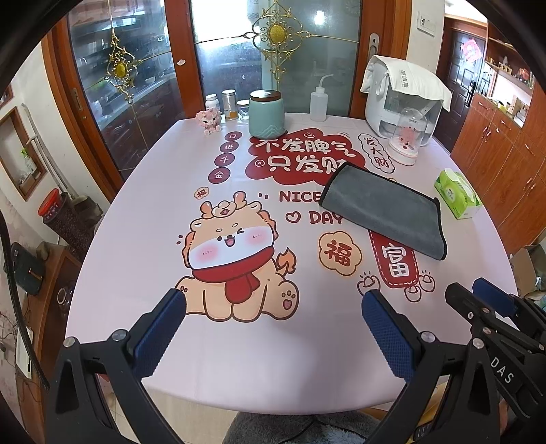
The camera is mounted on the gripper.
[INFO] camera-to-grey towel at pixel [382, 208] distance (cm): 41
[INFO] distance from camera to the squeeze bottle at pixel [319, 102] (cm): 62
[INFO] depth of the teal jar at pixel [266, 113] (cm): 52
